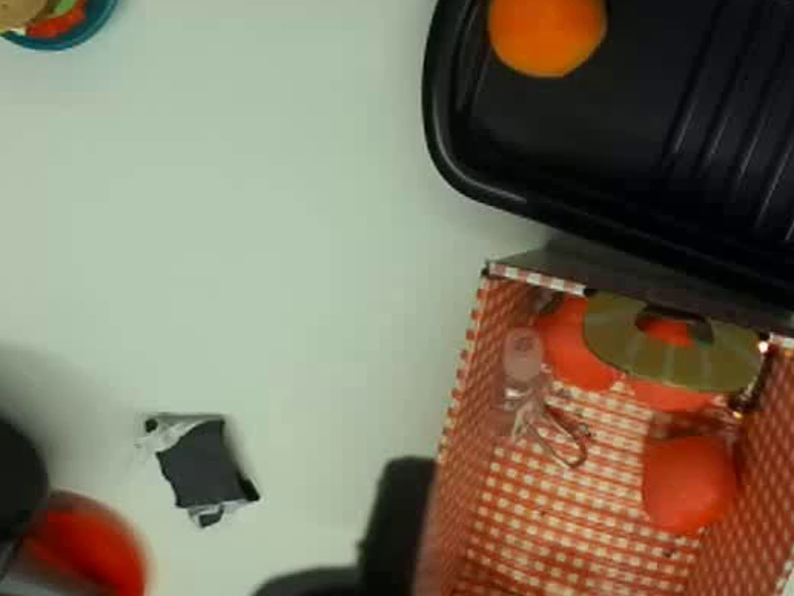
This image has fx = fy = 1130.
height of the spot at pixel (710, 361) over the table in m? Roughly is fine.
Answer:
0.12
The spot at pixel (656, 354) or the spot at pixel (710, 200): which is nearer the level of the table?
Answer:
spot at pixel (710, 200)
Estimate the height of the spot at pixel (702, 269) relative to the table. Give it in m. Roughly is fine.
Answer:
0.02
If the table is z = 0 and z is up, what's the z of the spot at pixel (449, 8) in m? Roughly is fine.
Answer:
0.02
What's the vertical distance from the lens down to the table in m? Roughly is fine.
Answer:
0.56
